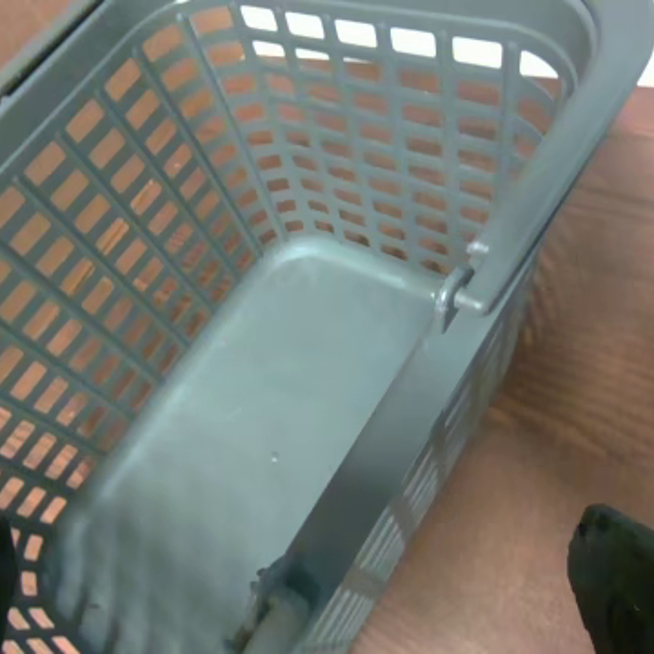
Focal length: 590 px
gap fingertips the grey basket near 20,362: 333 millimeters
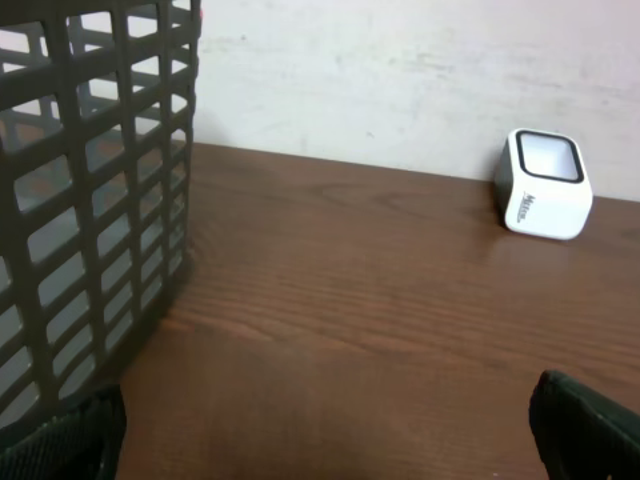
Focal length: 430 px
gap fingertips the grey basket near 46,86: 128 millimeters
